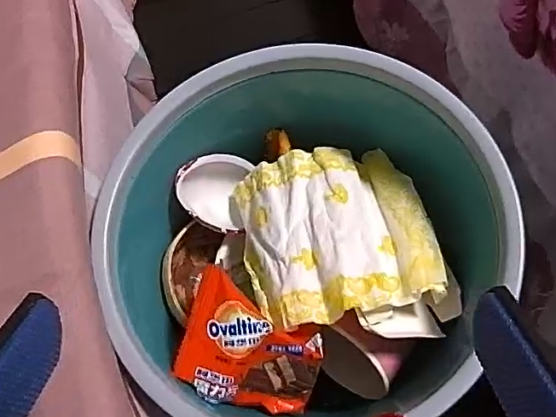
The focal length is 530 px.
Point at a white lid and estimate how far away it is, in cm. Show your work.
Location: (204, 192)
Edges: (204, 223), (219, 153)
Size in pixels = sqrt((219 - 204)^2 + (223 - 153)^2) = 72 px
Actual size: about 5.0 cm
Depth = focal length * actual size / size in pixels = 530 * 5.0 / 72 = 36.8 cm
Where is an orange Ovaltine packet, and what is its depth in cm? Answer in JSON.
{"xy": [246, 350], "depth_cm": 26.5}
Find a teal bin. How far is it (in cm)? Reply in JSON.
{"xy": [498, 192], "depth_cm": 26.4}
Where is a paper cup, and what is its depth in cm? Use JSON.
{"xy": [366, 362], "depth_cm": 29.5}
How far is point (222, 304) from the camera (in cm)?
27.5
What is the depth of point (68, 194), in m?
0.240
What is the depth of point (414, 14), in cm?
50.9
